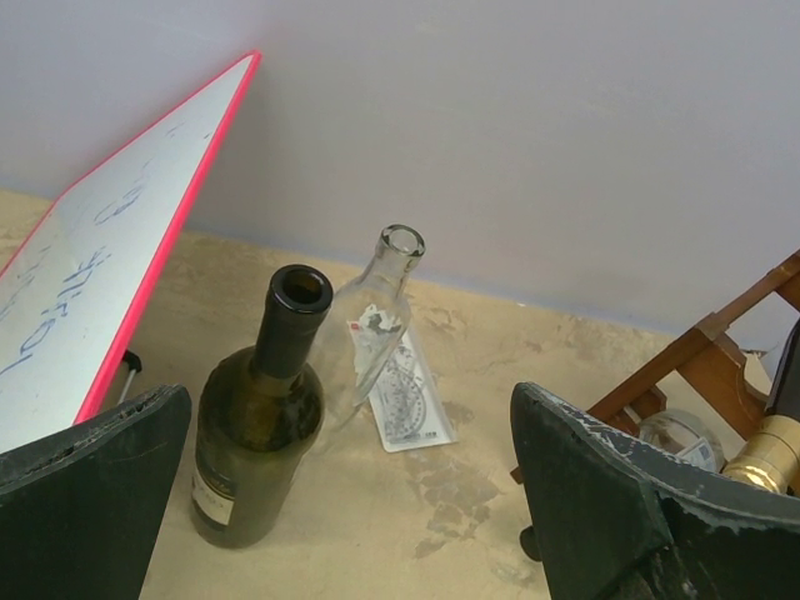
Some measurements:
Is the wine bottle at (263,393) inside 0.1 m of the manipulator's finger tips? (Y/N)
N

